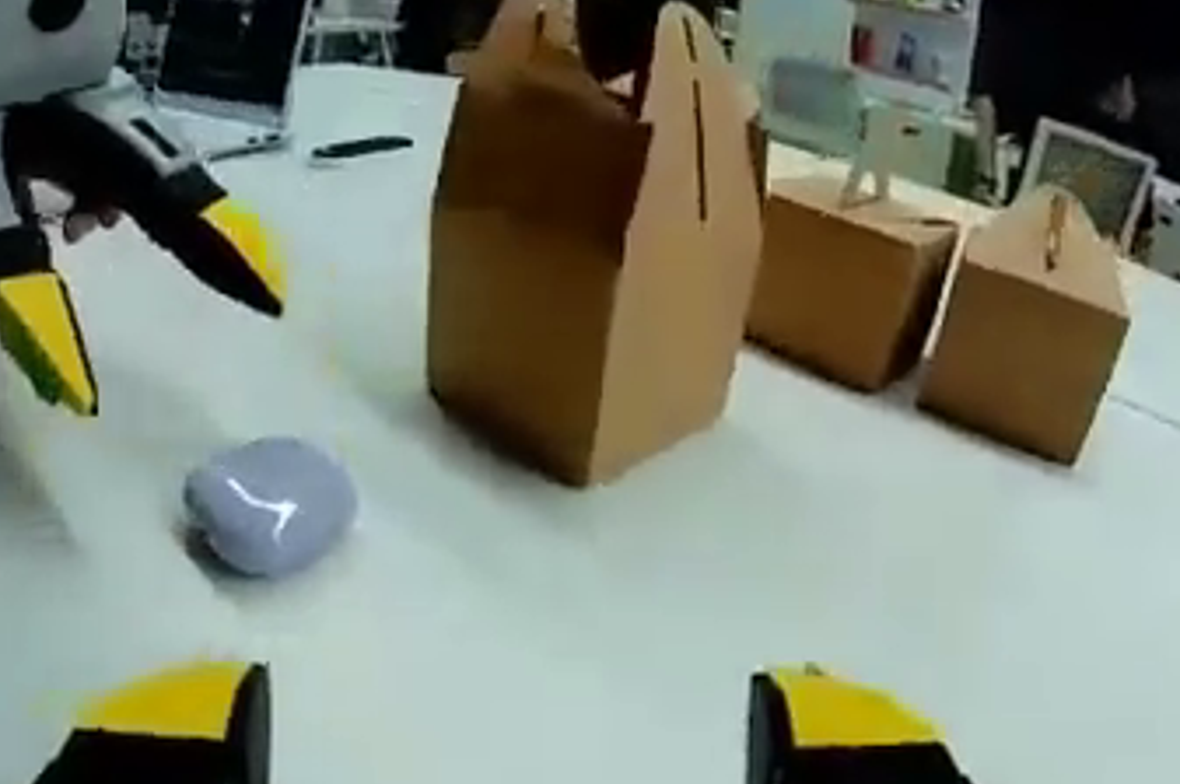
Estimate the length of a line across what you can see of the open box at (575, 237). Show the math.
Real span ≈ 13.3 cm
Edges: (433, 217), (759, 264)
Span in pixels = √((759 − 433)² + (264 − 217)²) = 329 px
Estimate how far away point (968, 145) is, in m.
2.646
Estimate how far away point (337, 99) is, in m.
1.165
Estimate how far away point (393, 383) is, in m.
0.328
